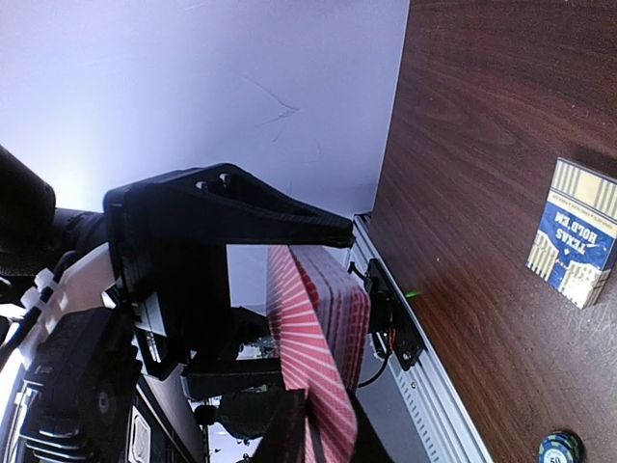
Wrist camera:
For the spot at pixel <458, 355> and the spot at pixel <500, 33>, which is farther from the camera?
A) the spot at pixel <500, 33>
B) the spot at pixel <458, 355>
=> B) the spot at pixel <458, 355>
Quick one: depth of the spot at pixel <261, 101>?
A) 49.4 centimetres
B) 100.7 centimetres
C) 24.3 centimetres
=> A) 49.4 centimetres
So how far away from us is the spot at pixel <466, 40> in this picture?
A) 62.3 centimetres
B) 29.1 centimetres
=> B) 29.1 centimetres
